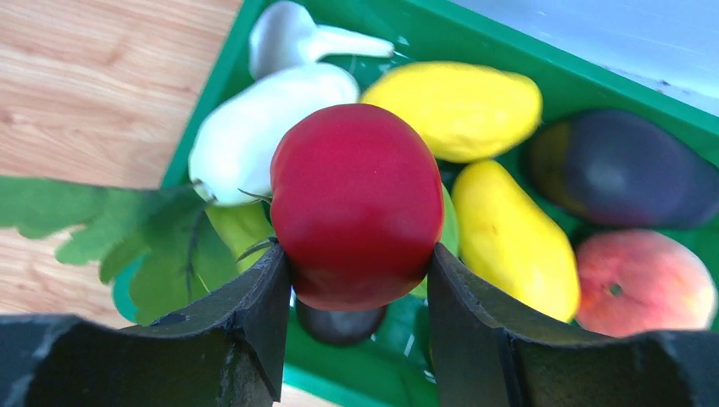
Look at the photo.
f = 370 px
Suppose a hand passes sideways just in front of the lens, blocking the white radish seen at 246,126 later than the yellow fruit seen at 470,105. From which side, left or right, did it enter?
right
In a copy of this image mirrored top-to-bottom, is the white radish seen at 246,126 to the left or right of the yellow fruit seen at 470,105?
left
